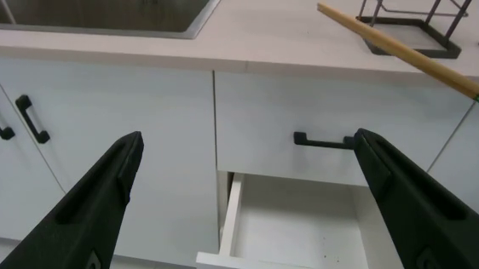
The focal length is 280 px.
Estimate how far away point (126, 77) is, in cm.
43.6
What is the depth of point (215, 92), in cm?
43.5
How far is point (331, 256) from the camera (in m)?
0.61
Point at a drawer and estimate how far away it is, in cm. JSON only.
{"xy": [269, 106], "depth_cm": 43.8}
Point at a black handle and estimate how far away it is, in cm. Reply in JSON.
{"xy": [23, 103], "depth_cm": 48.9}
